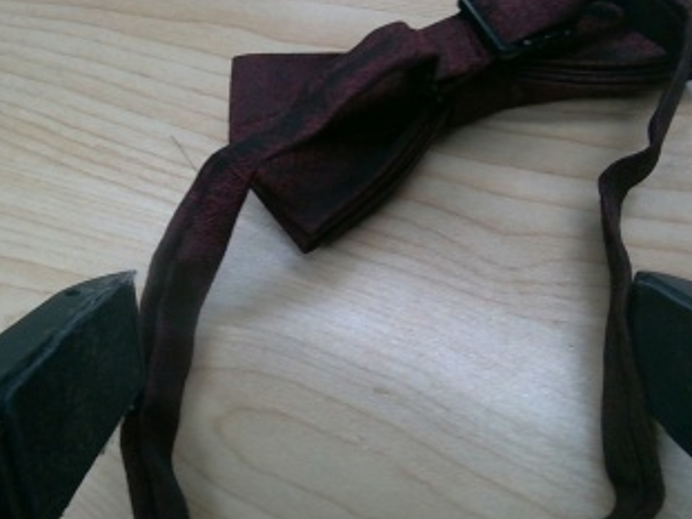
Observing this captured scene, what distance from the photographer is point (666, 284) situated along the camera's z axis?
0.078 m

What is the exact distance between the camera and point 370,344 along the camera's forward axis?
0.354 feet

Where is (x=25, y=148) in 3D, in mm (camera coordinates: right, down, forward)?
(-102, -36, 152)

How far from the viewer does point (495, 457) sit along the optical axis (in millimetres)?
95

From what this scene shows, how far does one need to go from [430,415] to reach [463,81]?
74mm

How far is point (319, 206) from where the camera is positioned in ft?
0.357

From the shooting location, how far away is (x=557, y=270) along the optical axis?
10.9 cm

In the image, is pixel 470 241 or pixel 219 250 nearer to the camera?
pixel 219 250

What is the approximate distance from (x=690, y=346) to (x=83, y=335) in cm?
9.0

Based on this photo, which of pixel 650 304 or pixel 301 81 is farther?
pixel 301 81

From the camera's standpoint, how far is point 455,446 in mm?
96

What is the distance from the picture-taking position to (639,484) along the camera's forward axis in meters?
0.083

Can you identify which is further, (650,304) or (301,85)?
(301,85)

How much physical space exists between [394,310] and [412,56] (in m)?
0.055

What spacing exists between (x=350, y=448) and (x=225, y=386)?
1.24 inches

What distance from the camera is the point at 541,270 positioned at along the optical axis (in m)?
0.109

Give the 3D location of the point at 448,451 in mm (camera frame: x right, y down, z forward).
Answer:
(20, 38, 96)

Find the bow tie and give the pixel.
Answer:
(370, 130)
